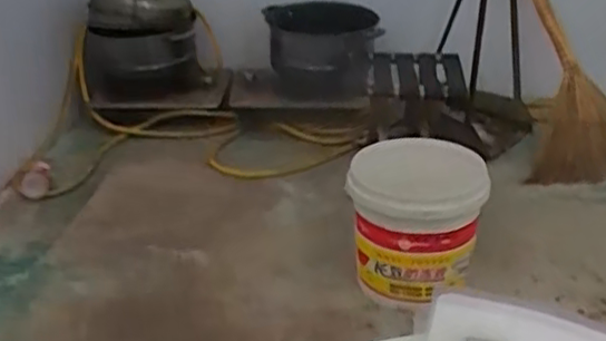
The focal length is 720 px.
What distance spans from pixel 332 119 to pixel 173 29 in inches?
21.47

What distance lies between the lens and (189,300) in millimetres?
1402

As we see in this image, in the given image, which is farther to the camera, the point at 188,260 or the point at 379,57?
the point at 379,57

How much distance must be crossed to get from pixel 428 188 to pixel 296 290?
35.5cm

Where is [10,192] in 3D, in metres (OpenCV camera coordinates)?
(-0.790, 0.059, 1.943)

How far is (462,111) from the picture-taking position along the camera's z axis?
1848 mm

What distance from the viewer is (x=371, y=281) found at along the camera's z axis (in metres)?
1.395

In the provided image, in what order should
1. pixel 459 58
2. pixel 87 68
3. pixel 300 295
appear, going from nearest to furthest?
pixel 300 295 < pixel 459 58 < pixel 87 68

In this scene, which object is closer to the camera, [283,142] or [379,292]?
[379,292]

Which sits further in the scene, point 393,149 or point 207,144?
point 207,144

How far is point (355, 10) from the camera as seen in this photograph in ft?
6.780

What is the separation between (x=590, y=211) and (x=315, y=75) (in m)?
0.895

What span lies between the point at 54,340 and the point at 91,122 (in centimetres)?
101.0

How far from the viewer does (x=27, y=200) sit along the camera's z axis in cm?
188.1

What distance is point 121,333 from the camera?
126.2 centimetres

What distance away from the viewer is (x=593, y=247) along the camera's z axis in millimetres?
1603

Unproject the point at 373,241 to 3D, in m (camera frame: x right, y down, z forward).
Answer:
(0.134, 0.134, 1.372)

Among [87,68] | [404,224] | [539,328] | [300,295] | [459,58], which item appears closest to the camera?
[539,328]

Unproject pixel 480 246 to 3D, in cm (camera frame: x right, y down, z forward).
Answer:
(37.8, 16.2, 154.9)

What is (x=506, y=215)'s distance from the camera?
1606 mm

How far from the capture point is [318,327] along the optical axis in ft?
4.559

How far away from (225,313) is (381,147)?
1.445 feet

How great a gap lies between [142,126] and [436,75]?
2.767 ft
